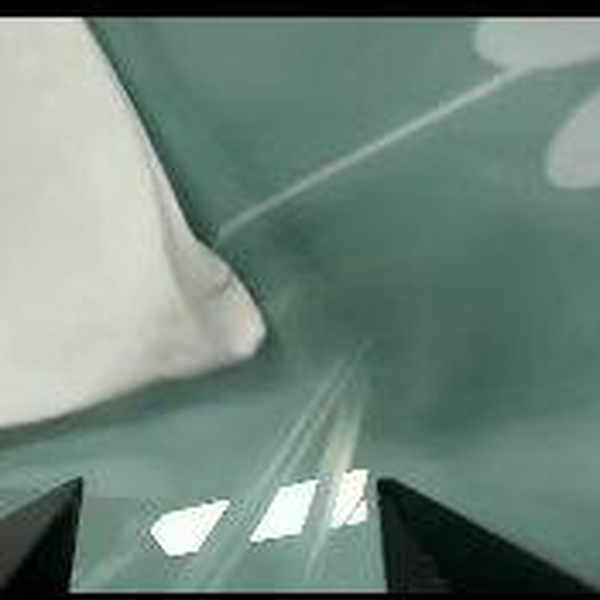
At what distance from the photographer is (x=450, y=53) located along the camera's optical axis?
0.14 metres

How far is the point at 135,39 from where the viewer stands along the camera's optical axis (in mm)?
158

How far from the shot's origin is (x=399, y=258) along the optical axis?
15.9 cm

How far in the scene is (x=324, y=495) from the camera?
19.8cm

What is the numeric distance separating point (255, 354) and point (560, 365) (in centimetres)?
6.6

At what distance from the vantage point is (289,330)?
177 millimetres

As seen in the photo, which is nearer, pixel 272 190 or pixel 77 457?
pixel 272 190

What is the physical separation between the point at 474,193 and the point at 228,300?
0.198 feet

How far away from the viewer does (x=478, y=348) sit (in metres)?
0.16

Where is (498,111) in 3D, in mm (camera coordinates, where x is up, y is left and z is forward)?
(32, -33, 140)

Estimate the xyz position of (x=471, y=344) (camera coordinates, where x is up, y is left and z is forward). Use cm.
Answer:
(-0.9, -3.4, 16.2)

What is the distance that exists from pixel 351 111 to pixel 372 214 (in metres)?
0.02

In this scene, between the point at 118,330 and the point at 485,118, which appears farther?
the point at 118,330

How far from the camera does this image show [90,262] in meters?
0.19

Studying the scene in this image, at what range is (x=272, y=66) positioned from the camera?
0.15 meters

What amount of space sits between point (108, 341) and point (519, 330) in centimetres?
10.1

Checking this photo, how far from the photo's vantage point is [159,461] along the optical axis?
214 millimetres

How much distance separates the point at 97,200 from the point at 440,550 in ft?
0.35

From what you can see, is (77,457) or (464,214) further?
(77,457)

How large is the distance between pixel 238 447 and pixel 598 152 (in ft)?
0.36

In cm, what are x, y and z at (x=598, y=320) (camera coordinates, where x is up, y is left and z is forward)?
(-0.4, -5.4, 15.1)
